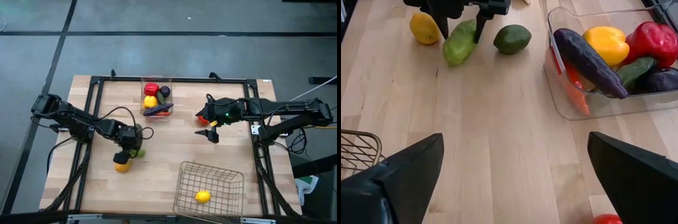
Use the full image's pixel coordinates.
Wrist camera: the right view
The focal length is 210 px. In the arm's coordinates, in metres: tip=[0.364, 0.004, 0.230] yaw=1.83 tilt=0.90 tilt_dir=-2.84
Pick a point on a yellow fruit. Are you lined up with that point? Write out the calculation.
Yellow fruit: pixel (424, 27)
Spot straight below the gripper: (508, 202)
Offset right in the image ≈ -0.158 m
Offset up in the image ≈ 0.321 m
Image right, in the arm's axes = (cos(yaw), sin(yaw)) = (cos(1.83), sin(1.83)) = (-0.256, 0.967)
Image up, in the arm's axes = (-sin(yaw), cos(yaw)) = (-0.967, -0.256)
Move = offset right × image right + offset up × image up = -0.158 × (-0.256, 0.967) + 0.321 × (-0.967, -0.256) = (-0.270, -0.235) m
Goal = tip + move = (0.364, 0.004) + (-0.270, -0.235) = (0.094, -0.231) m
Distance to move = √((-0.270)² + (-0.235)²) = 0.358 m
Lined up (within 0.02 m)? 0.358 ≥ 0.02, so no
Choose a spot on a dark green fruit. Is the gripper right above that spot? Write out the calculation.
Dark green fruit: pixel (512, 38)
Spot straight below the gripper: (508, 202)
Offset right in the image ≈ 0.018 m
Offset up in the image ≈ 0.281 m
Image right, in the arm's axes = (cos(yaw), sin(yaw)) = (cos(1.83), sin(1.83)) = (-0.256, 0.967)
Image up, in the arm's axes = (-sin(yaw), cos(yaw)) = (-0.967, -0.256)
Move = offset right × image right + offset up × image up = 0.018 × (-0.256, 0.967) + 0.281 × (-0.967, -0.256) = (-0.276, -0.055) m
Goal = tip + move = (0.364, 0.004) + (-0.276, -0.055) = (0.088, -0.051) m
Distance to move = √((-0.276)² + (-0.055)²) = 0.281 m
Lined up (within 0.02 m)? 0.281 ≥ 0.02, so no
